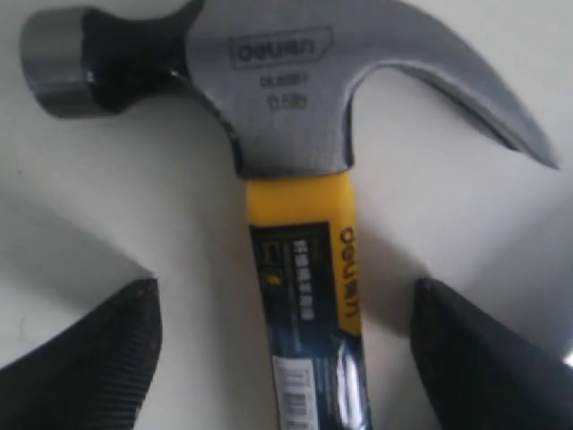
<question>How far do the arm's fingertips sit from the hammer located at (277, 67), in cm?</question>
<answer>6.7</answer>
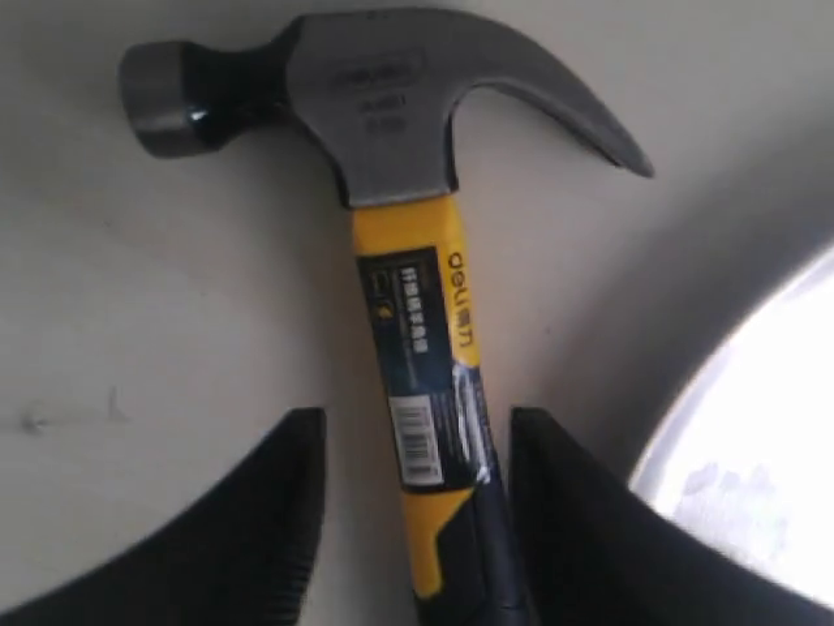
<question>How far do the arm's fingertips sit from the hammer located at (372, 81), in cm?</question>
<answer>7.2</answer>
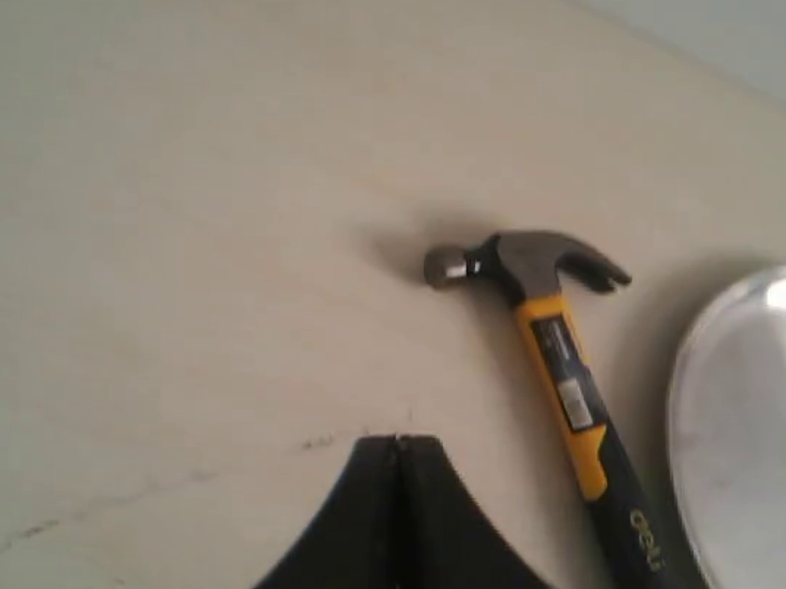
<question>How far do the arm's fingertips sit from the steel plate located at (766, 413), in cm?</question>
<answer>36.2</answer>
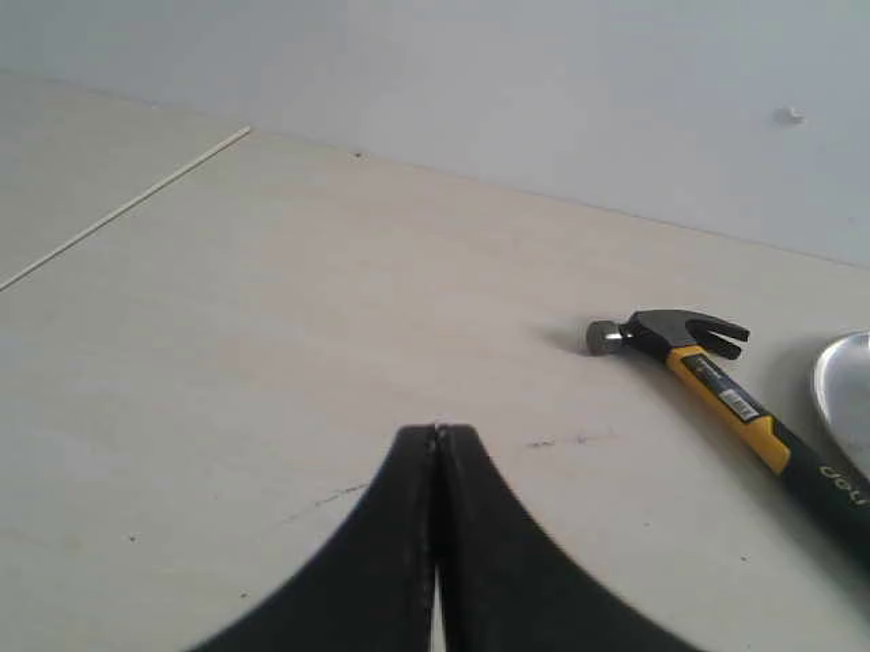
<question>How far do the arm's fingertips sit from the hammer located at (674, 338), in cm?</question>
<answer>37.3</answer>
